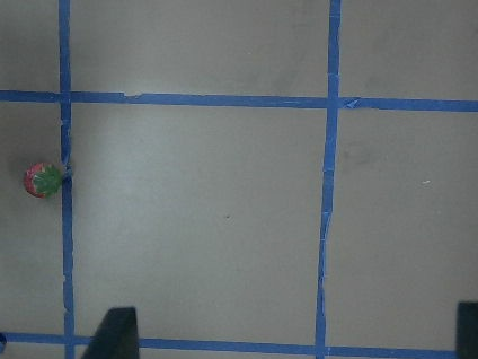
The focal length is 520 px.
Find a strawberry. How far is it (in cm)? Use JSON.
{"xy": [43, 177], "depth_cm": 45.9}
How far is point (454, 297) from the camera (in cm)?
48.7
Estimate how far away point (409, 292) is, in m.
0.488
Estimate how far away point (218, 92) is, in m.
0.472
